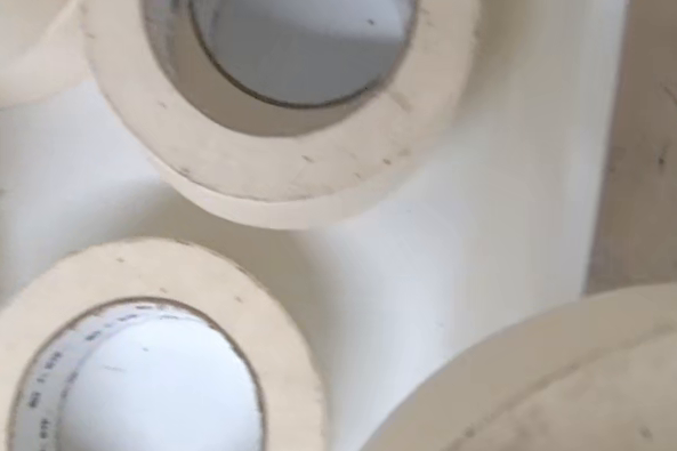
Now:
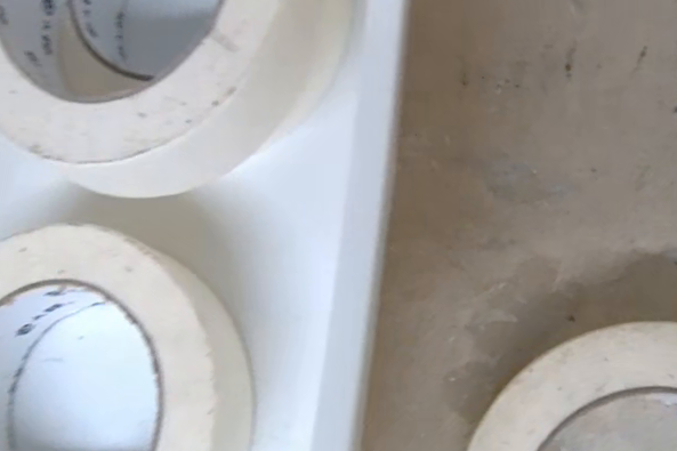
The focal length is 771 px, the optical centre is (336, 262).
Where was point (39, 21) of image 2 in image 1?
[167, 20]
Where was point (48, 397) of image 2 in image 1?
[103, 407]
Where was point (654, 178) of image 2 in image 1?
out of view
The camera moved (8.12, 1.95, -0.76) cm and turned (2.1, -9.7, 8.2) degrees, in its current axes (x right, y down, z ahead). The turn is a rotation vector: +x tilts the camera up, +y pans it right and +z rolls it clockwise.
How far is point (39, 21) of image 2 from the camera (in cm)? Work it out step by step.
Match in image 1: (167, 20)
Lens distortion: small, but non-square pixels can throw off triangulation
Depth by eye: about 26.5 cm
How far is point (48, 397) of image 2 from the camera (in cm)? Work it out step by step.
Match in image 1: (103, 407)
Lens distortion: small, but non-square pixels can throw off triangulation
Depth by eye: about 29.1 cm
